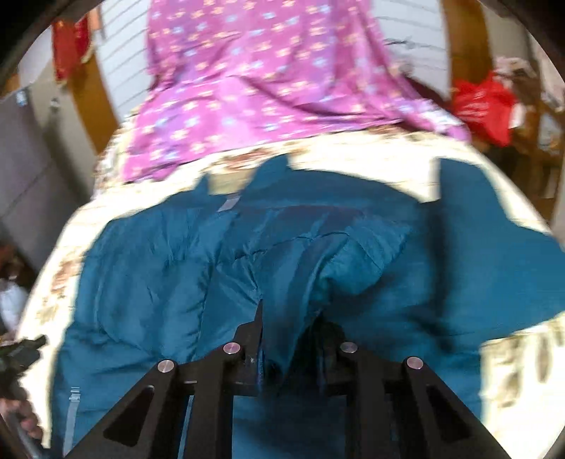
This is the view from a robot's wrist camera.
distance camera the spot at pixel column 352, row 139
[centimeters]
It's roughly 48.4 centimeters from the lens.
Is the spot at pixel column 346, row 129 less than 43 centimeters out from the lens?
No.
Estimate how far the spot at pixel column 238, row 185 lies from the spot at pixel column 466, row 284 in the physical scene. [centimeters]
My estimate is 40.1 centimeters.
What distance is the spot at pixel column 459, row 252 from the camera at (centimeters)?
The depth is 13.3 centimeters.
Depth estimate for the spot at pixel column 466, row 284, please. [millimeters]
The camera is 120 millimeters from the spot at pixel column 466, row 284.
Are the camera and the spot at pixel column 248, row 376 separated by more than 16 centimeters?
No.
